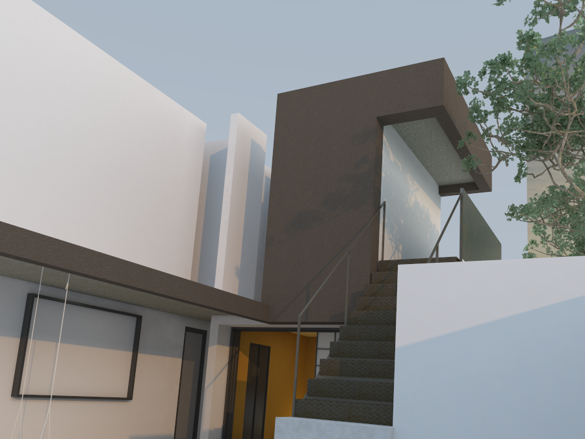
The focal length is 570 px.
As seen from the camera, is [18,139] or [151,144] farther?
[151,144]

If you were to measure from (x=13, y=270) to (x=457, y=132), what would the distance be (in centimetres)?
645

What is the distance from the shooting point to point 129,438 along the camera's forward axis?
27.7 feet

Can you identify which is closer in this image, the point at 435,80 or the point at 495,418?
the point at 495,418

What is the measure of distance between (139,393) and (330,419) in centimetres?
426

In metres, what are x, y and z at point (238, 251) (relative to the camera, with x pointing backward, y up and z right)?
(-9.98, -0.56, -0.94)

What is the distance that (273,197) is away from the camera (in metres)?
9.11

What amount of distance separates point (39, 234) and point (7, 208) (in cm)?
228

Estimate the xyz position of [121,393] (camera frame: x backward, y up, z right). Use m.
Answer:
(-8.38, -2.59, -2.55)

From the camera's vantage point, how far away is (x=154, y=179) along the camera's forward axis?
951cm

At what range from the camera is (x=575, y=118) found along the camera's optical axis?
717 centimetres

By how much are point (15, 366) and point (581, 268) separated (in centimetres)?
639

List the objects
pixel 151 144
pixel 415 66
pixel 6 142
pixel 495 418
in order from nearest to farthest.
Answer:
pixel 495 418
pixel 6 142
pixel 415 66
pixel 151 144

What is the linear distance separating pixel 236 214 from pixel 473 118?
4.27 meters

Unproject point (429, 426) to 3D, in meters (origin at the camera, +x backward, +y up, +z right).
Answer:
(-4.89, -1.82, 1.20)

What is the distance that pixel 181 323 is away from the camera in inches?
383

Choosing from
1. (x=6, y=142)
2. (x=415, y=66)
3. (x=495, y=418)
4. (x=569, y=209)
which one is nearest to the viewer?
(x=495, y=418)

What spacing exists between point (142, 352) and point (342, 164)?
14.0ft

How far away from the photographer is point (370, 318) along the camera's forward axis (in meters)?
6.96

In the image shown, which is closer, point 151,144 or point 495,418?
point 495,418

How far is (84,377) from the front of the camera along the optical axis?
7.82 m

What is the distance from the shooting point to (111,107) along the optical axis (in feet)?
29.0

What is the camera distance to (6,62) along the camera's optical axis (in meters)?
7.37
